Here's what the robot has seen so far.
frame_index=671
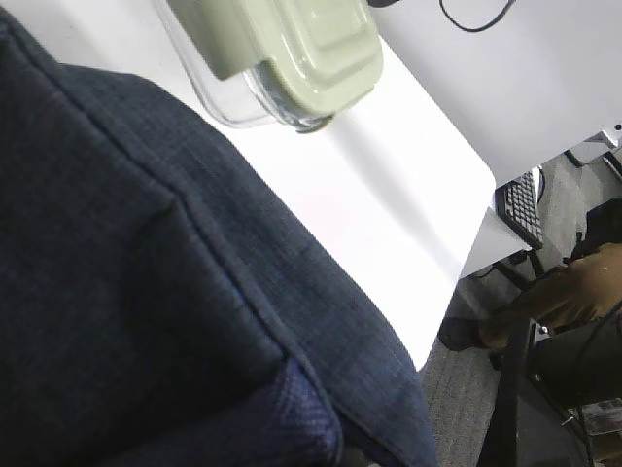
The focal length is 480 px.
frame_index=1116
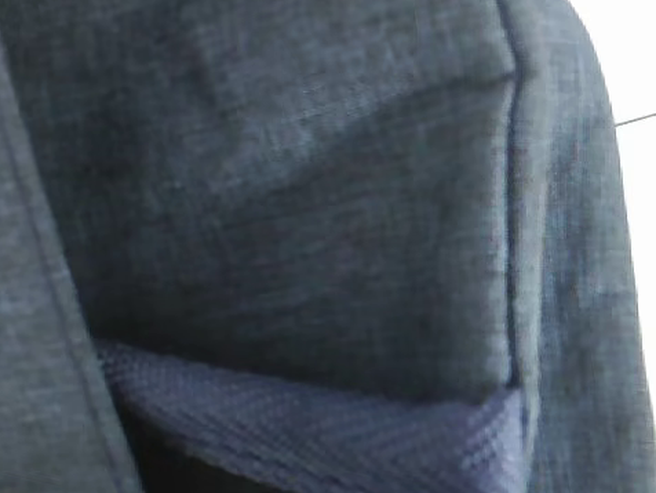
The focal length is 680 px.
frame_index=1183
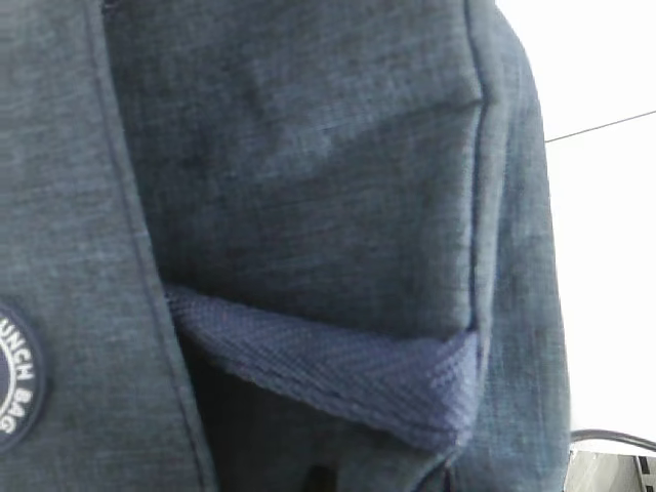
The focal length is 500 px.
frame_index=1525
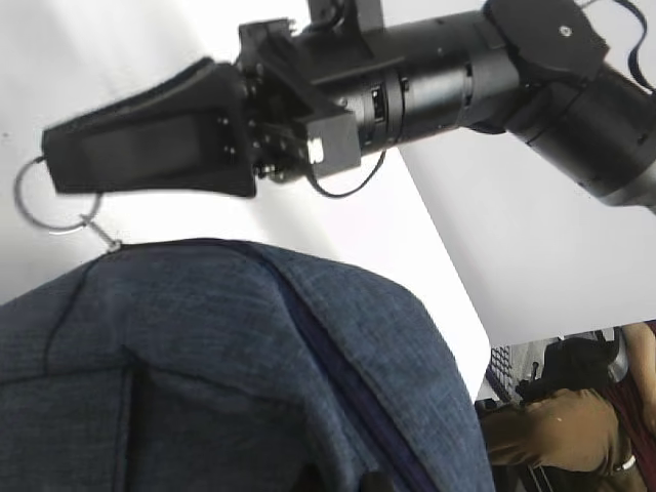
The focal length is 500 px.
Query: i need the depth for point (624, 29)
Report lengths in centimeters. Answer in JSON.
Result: {"value_cm": 54.0}
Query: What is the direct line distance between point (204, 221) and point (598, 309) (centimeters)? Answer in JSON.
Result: {"value_cm": 56.2}
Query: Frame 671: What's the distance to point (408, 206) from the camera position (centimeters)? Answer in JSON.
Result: {"value_cm": 53.8}
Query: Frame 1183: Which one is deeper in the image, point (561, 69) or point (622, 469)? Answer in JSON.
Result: {"value": "point (622, 469)"}
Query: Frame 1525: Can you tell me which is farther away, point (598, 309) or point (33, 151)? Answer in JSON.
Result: {"value": "point (598, 309)"}
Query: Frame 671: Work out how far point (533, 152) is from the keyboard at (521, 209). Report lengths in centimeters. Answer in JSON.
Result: {"value_cm": 32.6}
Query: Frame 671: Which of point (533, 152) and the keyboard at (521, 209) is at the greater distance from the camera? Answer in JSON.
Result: {"value": "keyboard at (521, 209)"}
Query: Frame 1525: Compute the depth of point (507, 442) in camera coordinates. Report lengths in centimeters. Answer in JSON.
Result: {"value_cm": 129.9}
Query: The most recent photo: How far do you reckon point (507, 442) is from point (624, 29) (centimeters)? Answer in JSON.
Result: {"value_cm": 108.1}
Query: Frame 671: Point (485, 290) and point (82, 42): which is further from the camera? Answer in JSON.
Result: {"value": "point (485, 290)"}
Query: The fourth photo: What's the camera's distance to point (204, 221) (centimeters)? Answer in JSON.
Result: {"value_cm": 39.9}
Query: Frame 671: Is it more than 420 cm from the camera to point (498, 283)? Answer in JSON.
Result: {"value": false}
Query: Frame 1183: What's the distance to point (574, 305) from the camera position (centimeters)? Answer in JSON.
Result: {"value_cm": 64.2}
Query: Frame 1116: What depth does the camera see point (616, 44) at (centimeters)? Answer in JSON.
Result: {"value_cm": 63.0}
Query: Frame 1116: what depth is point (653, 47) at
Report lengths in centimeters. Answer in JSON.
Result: {"value_cm": 61.0}
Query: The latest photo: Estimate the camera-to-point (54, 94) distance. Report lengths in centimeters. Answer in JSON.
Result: {"value_cm": 33.5}
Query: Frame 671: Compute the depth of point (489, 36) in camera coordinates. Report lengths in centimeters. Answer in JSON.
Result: {"value_cm": 67.4}
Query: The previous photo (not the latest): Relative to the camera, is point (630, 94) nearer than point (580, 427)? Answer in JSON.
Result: {"value": true}
